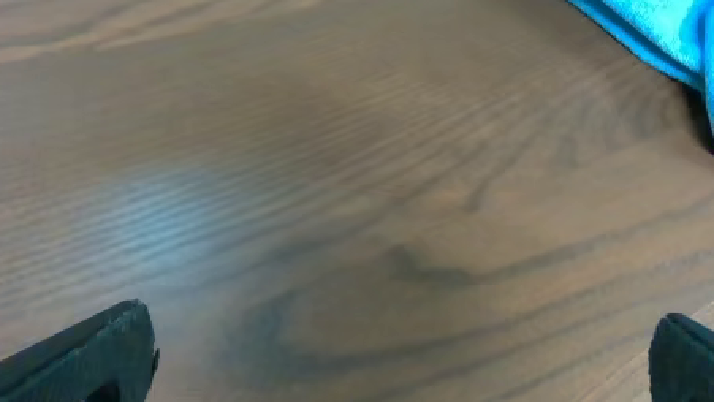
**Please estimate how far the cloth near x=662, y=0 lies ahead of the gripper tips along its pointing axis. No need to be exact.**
33 centimeters.

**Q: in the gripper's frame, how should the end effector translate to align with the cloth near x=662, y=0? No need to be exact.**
Right by 19 centimeters, up by 2 centimeters.

